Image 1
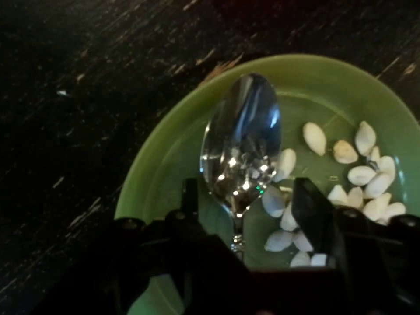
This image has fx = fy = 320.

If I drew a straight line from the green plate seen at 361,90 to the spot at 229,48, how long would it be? Approximately 78 mm.
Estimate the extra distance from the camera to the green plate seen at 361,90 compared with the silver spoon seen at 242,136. Approximately 32 mm.
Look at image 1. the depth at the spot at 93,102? Approximately 155 mm.
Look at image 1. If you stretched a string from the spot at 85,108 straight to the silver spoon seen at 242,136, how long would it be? Approximately 78 mm.
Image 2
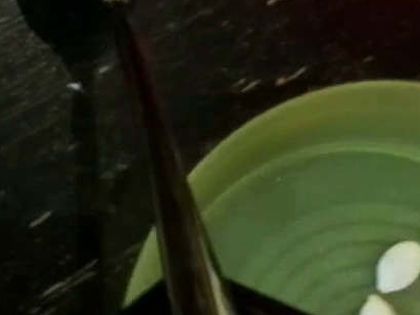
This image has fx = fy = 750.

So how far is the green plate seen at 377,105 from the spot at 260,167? Approximately 42 mm.
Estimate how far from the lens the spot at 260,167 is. Approximately 245 mm.
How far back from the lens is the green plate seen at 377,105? Approximately 255 mm.
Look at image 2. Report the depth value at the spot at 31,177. Approximately 223 mm.
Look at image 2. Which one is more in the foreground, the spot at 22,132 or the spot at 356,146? The spot at 22,132.
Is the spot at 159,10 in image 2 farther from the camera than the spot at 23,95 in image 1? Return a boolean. True
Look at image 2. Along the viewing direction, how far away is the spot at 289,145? Approximately 248 mm.
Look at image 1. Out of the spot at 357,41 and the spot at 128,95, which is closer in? The spot at 128,95.
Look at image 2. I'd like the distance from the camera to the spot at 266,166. Approximately 247 mm.
